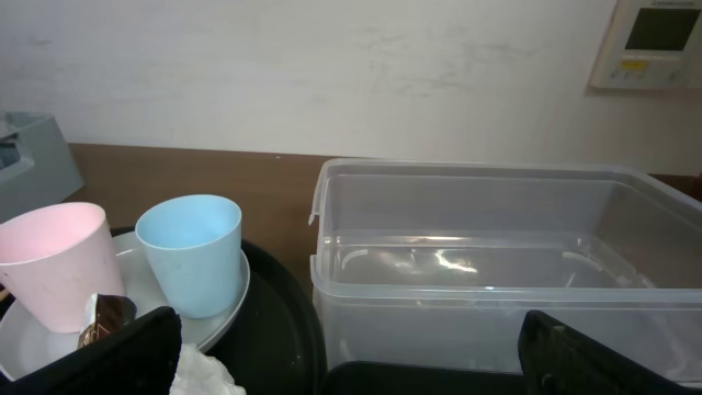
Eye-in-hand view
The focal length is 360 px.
Q1. From the camera's spot, on which side of the pink cup near <59, 268> should I tell someone to look for the blue cup near <189, 228>, left or right?
A1. Right.

Q2. Seen from the wrist camera, should the robot steer its gripper left or right to retreat from the blue cup near <189, 228>?
A2. Right.

Q3. Suppose a fan blew on the plate near <33, 347> from the side that faces away from the centre of the picture. Which way would it get pushed, right or left?
A3. Right.

